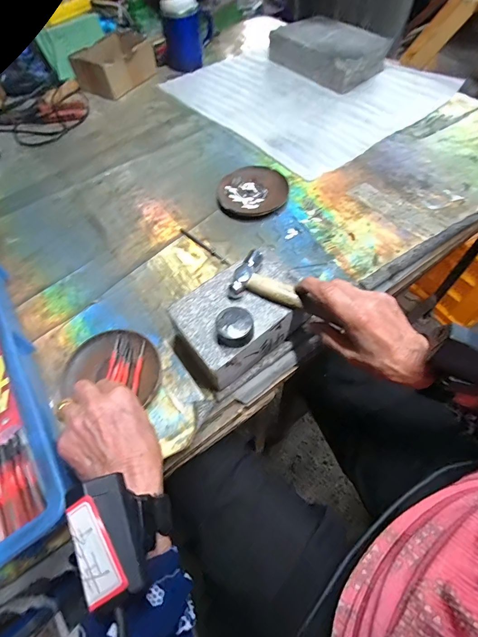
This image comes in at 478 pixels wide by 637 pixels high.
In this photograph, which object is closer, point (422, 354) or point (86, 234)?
point (422, 354)

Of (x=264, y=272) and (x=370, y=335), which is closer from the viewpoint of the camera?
(x=370, y=335)

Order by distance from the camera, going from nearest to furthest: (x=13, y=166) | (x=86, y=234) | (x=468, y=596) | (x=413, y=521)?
(x=468, y=596)
(x=413, y=521)
(x=86, y=234)
(x=13, y=166)

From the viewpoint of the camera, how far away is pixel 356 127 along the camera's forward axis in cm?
60.8

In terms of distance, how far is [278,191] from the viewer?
52.6cm

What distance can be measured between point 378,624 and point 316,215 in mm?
471

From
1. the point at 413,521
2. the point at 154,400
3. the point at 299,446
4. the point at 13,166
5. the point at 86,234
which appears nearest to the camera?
the point at 413,521

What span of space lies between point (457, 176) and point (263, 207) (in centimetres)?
32.5

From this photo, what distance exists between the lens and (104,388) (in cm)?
30.9

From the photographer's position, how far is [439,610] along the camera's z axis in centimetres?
20.1

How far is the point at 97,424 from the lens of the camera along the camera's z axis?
268mm

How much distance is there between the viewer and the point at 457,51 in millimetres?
1757

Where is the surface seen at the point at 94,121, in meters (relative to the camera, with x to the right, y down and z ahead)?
(-0.307, -0.420, 0.685)

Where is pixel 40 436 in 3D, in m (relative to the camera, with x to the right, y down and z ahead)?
(-0.175, 0.104, 0.284)

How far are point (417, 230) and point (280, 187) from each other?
0.724 ft

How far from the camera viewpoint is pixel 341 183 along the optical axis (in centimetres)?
53.9

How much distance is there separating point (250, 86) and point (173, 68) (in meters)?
0.24

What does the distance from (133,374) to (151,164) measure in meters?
0.43

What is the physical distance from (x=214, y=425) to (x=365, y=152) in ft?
1.74

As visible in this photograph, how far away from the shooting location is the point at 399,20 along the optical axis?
5.268ft

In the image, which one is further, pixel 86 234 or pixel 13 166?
pixel 13 166

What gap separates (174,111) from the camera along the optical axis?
27.73 inches

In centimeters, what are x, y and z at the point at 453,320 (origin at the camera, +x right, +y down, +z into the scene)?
(66.5, 0.5, 99.9)
